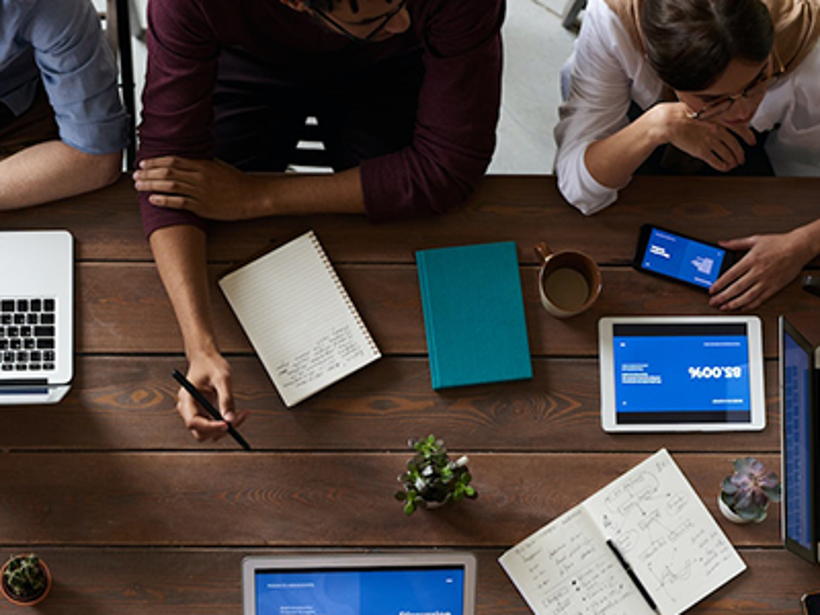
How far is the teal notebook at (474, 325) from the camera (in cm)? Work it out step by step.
Edge pixels: (465, 245), (482, 384)
Actual span ≈ 24.2 cm
Apparent span = √((482 − 465)² + (384 − 245)²) = 140 px
Focal length ≈ 950 px
Depth = focal length × actual span ÷ apparent span = 950 × 24.2 ÷ 140 = 164.2 cm
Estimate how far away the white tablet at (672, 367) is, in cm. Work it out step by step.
Edge pixels: (599, 373), (764, 373)
Actual span ≈ 28.5 cm
Apparent span = 764 − 599 = 165 px
Depth = focal length × actual span ÷ apparent span = 950 × 28.5 ÷ 165 = 164.1 cm
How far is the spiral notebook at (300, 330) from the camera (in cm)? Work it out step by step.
Edge pixels: (265, 253), (336, 383)
Actual span ≈ 25.6 cm
Apparent span = √((336 − 265)² + (383 − 253)²) = 148 px
Depth = focal length × actual span ÷ apparent span = 950 × 25.6 ÷ 148 = 164.3 cm
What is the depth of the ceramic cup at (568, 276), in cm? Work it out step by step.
Edge pixels: (568, 250), (568, 318)
Actual span ≈ 11.9 cm
Apparent span = 318 − 250 = 68 px
Depth = focal length × actual span ÷ apparent span = 950 × 11.9 ÷ 68 = 166.2 cm
